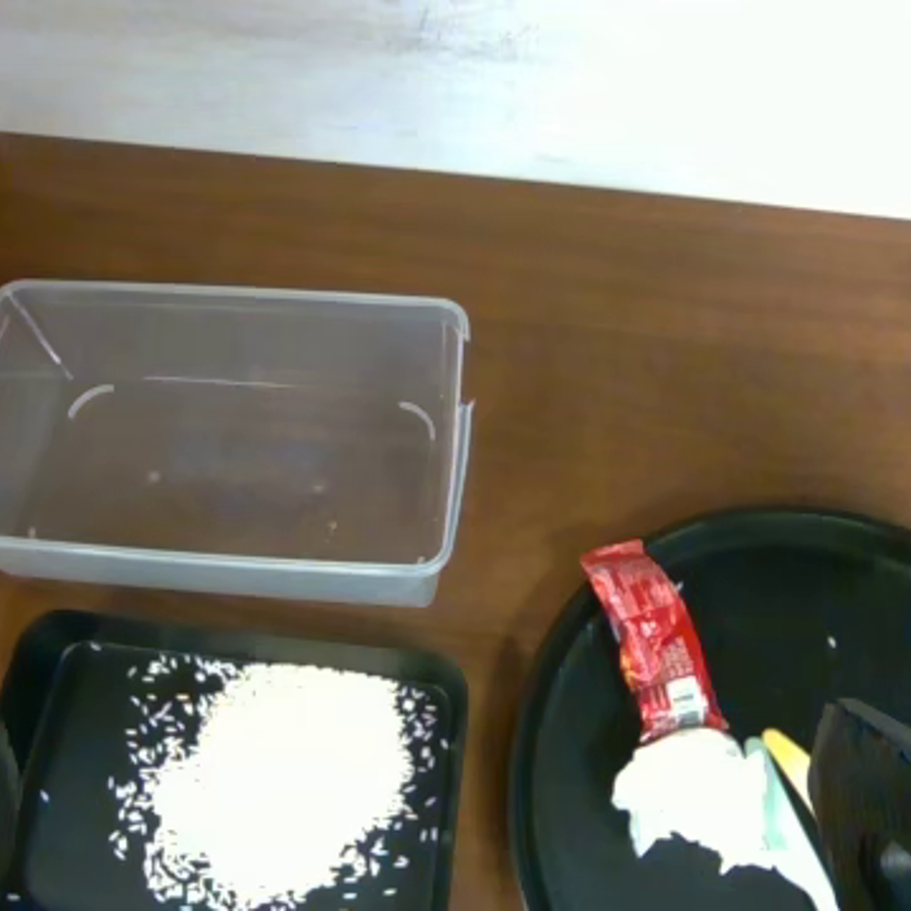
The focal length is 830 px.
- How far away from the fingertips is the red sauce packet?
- It measures 0.419 meters.
